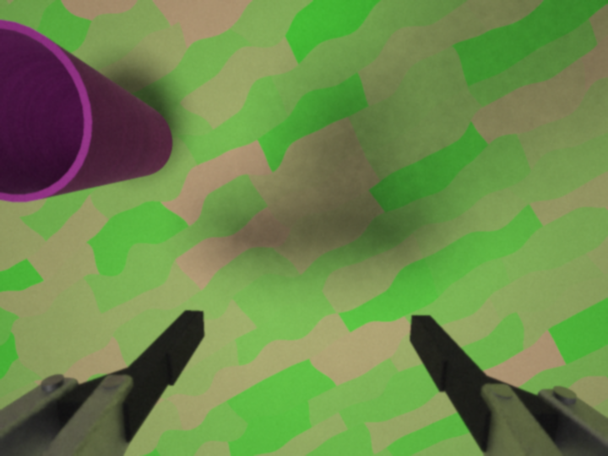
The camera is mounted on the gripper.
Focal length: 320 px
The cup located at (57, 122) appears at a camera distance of 7 inches.
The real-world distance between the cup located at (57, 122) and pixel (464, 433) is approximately 13 inches.
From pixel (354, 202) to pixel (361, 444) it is 7 inches.
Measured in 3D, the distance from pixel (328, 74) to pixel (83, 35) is 6 inches.
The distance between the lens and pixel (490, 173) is 8 inches.
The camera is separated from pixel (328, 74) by 8 inches.
